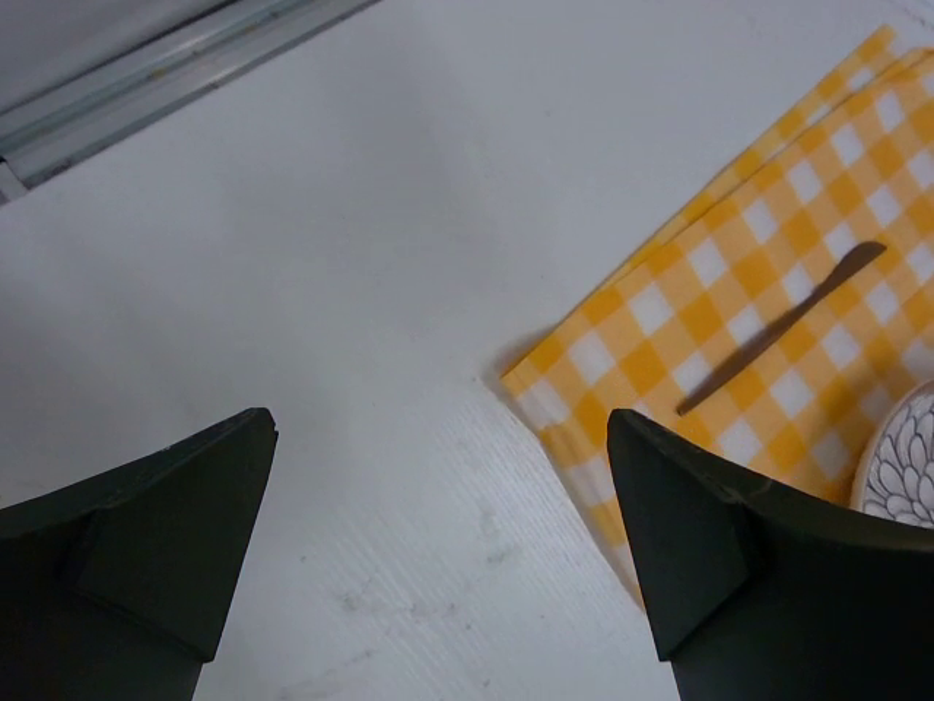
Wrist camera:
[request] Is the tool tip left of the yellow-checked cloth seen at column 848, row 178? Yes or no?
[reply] yes
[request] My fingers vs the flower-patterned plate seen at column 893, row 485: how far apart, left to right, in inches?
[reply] It comes to 11.2 inches right.
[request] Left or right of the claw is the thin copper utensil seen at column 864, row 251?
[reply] Right, no doubt.
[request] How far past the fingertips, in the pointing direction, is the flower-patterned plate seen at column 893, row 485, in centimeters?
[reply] About 8.6 centimeters along the axis.
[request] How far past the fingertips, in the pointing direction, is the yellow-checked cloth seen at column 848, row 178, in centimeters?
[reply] 26.0 centimeters or so.
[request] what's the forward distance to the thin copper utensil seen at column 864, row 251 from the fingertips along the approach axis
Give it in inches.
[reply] About 8.6 inches, forward only.
